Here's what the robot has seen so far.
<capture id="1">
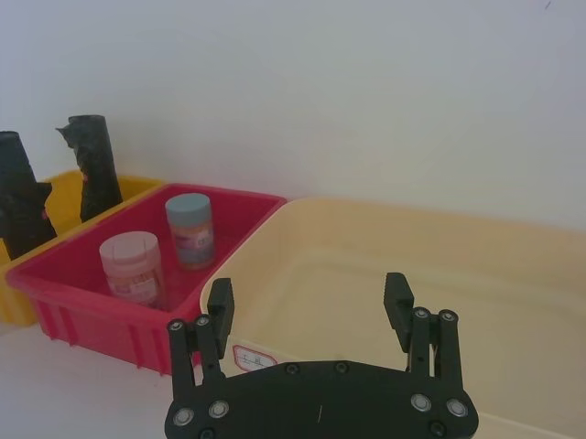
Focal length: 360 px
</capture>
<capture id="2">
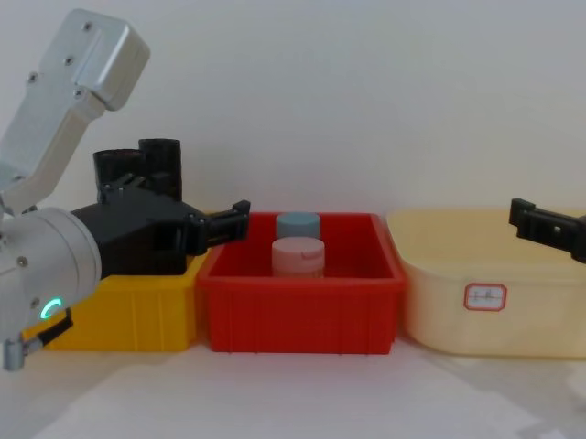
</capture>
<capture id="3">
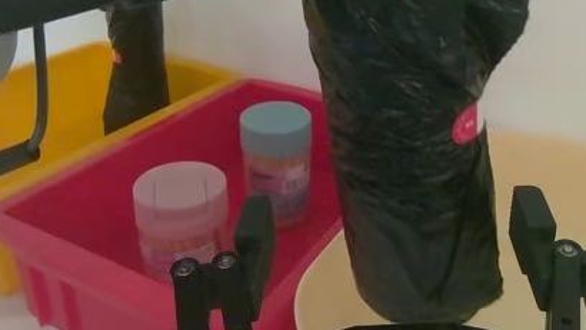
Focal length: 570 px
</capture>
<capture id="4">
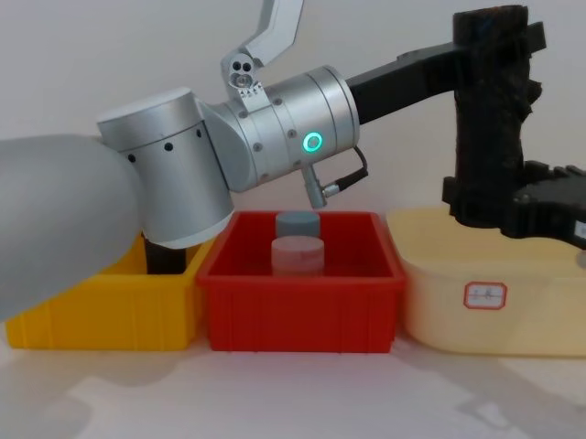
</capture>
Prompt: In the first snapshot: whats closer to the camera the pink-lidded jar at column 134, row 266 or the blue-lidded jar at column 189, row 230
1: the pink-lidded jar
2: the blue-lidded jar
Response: 1

